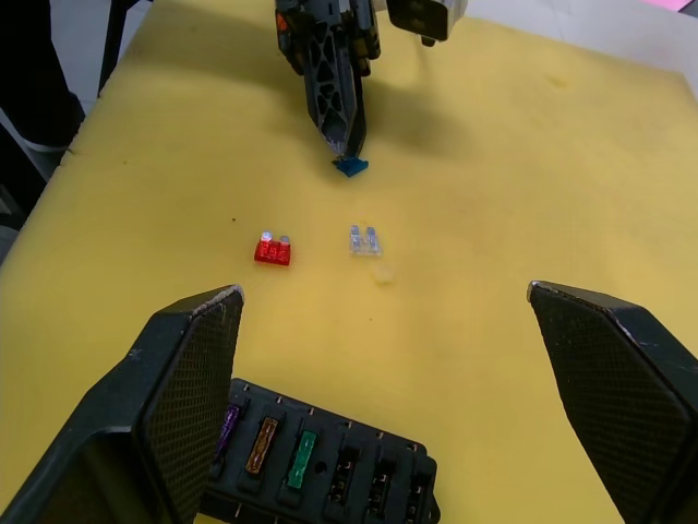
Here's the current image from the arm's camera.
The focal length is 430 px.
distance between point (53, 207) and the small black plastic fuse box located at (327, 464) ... 18.2 centimetres.
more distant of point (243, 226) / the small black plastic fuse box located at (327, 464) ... Point (243, 226).
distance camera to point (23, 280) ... 18.9 centimetres.
